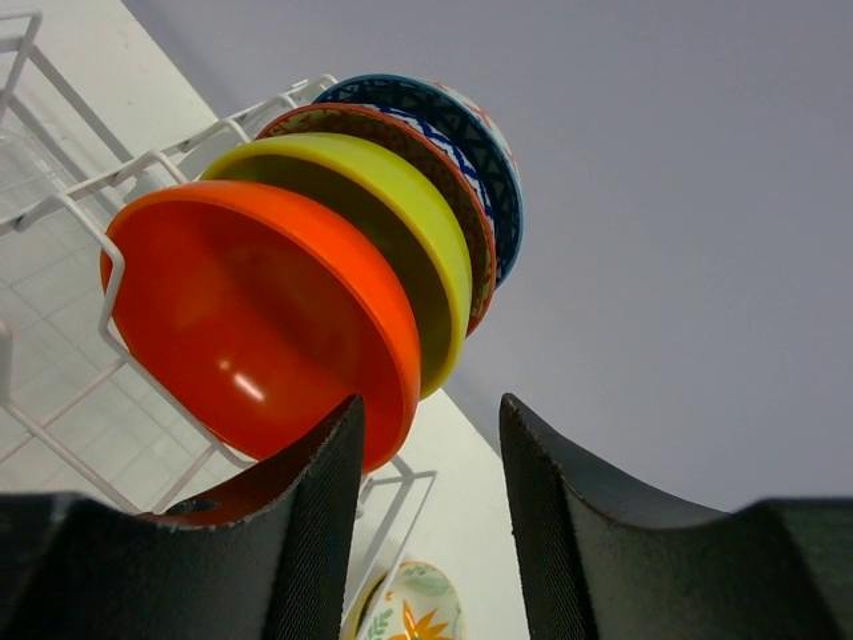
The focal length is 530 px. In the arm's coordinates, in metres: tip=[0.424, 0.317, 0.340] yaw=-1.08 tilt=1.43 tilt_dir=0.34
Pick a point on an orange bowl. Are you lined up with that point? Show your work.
Orange bowl: pixel (264, 312)
Going straight down, the gripper lands at: (410, 399)
Offset right in the image ~ -0.017 m
Offset up in the image ~ 0.049 m
Image right, in the arm's axes = (cos(yaw), sin(yaw)) = (cos(-1.08), sin(-1.08)) = (0.471, -0.882)
Image up, in the arm's axes = (-sin(yaw), cos(yaw)) = (0.882, 0.471)
Move = offset right * image right + offset up * image up = -0.017 * (0.471, -0.882) + 0.049 * (0.882, 0.471) = (0.035, 0.038) m
Goal = tip + move = (0.424, 0.317) + (0.035, 0.038) = (0.459, 0.355) m
Length of the move = sqrt(0.035**2 + 0.038**2) = 0.052 m
Lined up (within 0.02 m)? 0.052 >= 0.02, so no
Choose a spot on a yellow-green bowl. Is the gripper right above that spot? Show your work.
Yellow-green bowl: pixel (348, 174)
Going straight down, the gripper lands at: (410, 399)
Offset right in the image ~ -0.035 m
Offset up in the image ~ 0.058 m
Image right, in the arm's axes = (cos(yaw), sin(yaw)) = (cos(-1.08), sin(-1.08)) = (0.471, -0.882)
Image up, in the arm's axes = (-sin(yaw), cos(yaw)) = (0.882, 0.471)
Move = offset right * image right + offset up * image up = -0.035 * (0.471, -0.882) + 0.058 * (0.882, 0.471) = (0.035, 0.058) m
Goal = tip + move = (0.424, 0.317) + (0.035, 0.058) = (0.459, 0.375) m
Length of the move = sqrt(0.035**2 + 0.058**2) = 0.068 m
Lined up (within 0.02 m)? 0.068 >= 0.02, so no
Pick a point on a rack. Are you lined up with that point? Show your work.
Rack: pixel (57, 203)
Going straight down, the gripper lands at: (410, 399)
Offset right in the image ~ -0.093 m
Offset up in the image ~ 0.051 m
Image right, in the arm's axes = (cos(yaw), sin(yaw)) = (cos(-1.08), sin(-1.08)) = (0.471, -0.882)
Image up, in the arm's axes = (-sin(yaw), cos(yaw)) = (0.882, 0.471)
Move = offset right * image right + offset up * image up = -0.093 * (0.471, -0.882) + 0.051 * (0.882, 0.471) = (0.001, 0.106) m
Goal = tip + move = (0.424, 0.317) + (0.001, 0.106) = (0.425, 0.423) m
Length of the move = sqrt(0.001**2 + 0.106**2) = 0.106 m
Lined up (within 0.02 m)? 0.106 >= 0.02, so no
